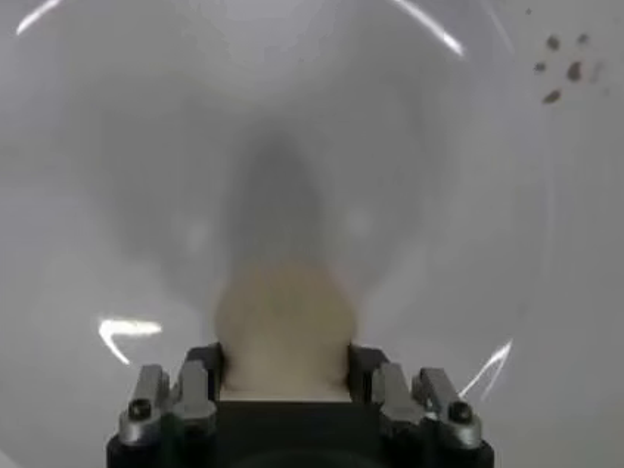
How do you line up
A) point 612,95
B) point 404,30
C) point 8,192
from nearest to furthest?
point 8,192 → point 404,30 → point 612,95

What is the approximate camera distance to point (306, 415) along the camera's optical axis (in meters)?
0.16

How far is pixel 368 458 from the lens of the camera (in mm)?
140

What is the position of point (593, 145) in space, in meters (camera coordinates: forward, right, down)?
(0.291, 0.158, -0.050)

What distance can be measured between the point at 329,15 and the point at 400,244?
12.5cm

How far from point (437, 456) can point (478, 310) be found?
147 millimetres

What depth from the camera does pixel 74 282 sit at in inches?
9.27

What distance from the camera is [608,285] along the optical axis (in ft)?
0.97

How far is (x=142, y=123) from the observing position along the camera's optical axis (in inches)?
9.40

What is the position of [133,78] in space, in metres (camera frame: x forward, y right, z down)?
(0.236, -0.090, -0.078)

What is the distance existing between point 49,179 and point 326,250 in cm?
14.7

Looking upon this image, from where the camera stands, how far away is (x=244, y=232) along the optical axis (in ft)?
0.83

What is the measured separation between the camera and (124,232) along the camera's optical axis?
24.0 centimetres

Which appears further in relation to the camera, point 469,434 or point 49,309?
point 49,309

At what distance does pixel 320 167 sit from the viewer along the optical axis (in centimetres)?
25.9

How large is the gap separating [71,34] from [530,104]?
0.24 m

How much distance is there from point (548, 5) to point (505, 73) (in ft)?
0.17

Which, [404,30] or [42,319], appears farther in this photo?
[404,30]

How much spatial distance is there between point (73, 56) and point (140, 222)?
8.7cm

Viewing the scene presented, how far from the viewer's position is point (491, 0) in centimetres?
27.5

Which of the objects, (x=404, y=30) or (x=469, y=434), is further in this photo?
(x=404, y=30)

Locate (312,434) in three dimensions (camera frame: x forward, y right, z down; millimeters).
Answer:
(149, 0, 62)

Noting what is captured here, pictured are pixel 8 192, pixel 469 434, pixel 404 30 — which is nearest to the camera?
pixel 469 434
